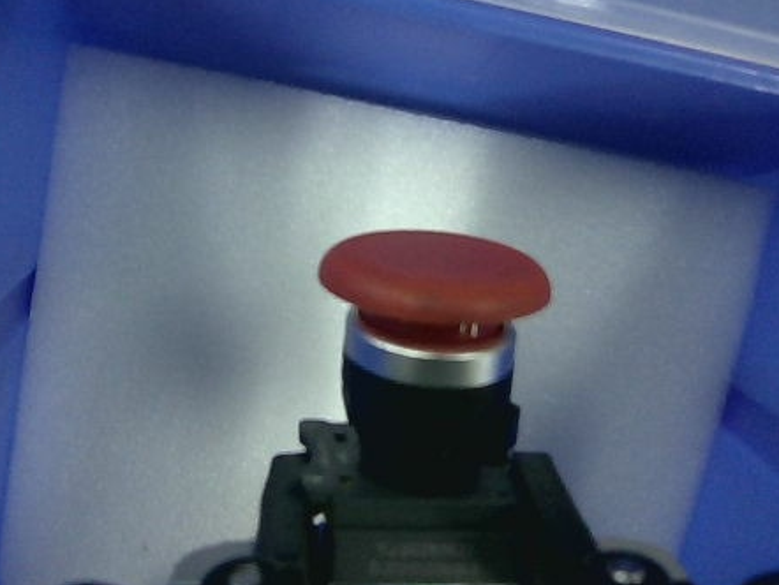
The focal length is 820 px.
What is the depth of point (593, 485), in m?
0.21
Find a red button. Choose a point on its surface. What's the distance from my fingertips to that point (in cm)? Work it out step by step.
Where the fingertips would meet: at (411, 503), depth ≈ 16.0 cm
Red button: at (436, 279), depth ≈ 13.2 cm
Forward = object depth − fingertip depth = 13.2 − 16.0 = -2.8 cm
Right of the fingertips ≈ 0.2 cm
Down from the fingertips ≈ -4.6 cm
Straight-line distance = √(forward² + right² + down²) = √((-2.8)² + 0.2² + (-4.6)²) = 5.4 cm
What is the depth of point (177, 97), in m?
0.18
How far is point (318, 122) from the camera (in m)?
0.19
